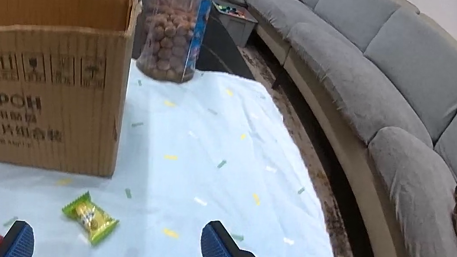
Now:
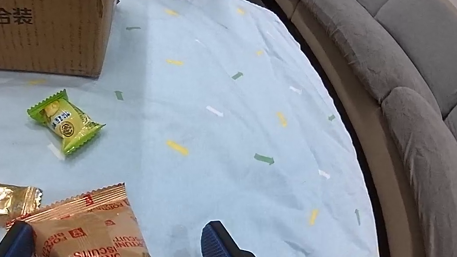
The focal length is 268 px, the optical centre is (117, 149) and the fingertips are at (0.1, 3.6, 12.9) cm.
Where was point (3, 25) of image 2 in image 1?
[39, 140]
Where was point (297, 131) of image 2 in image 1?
[269, 207]
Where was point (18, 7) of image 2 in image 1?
[51, 129]
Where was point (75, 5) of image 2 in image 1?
[95, 134]
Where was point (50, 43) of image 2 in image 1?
[75, 156]
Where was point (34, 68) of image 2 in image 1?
[62, 169]
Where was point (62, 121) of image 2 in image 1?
[89, 219]
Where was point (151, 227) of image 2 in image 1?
out of view
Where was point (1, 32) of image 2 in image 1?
[37, 144]
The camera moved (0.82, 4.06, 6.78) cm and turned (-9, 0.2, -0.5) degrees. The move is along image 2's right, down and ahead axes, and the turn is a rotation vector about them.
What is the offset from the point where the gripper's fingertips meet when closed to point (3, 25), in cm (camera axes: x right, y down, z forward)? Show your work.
Same point in image 1: (39, 140)
Lens distortion: too large to triangulate
Depth ≈ 15.9 cm
Right of the camera ≈ -7.9 cm
Down from the camera ≈ -8.6 cm
Offset = (right, down, depth) - fingertips = (-7.9, -8.6, 15.9) - (0.1, 3.6, 12.9) = (-8.0, -12.2, 3.0) cm
Between the fingers? no
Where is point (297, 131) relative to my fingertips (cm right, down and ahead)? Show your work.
Same point in image 1: (269, 207)
Lens distortion: too large to triangulate
Depth ≈ 19.1 cm
Right of the camera ≈ 15.4 cm
Down from the camera ≈ -1.6 cm
Offset = (right, down, depth) - fingertips = (15.4, -1.6, 19.1) - (0.1, 3.6, 12.9) = (15.3, -5.2, 6.2) cm
Between the fingers? no
